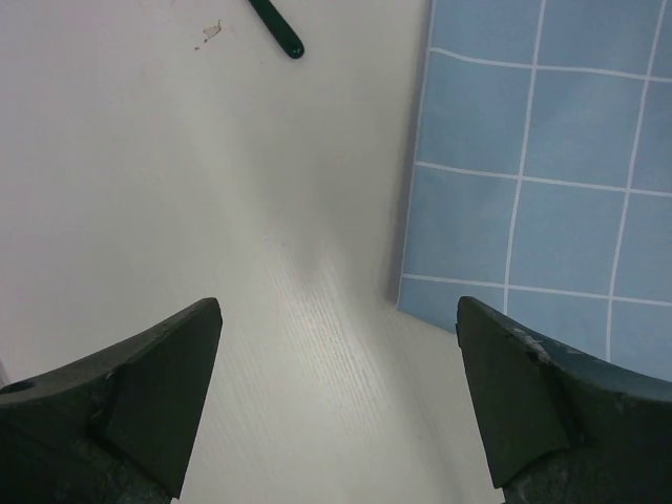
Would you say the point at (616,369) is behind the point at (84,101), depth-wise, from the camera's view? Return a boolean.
False
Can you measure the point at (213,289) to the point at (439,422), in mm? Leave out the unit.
210
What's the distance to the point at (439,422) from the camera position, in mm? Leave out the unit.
328
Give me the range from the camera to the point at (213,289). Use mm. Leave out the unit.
324
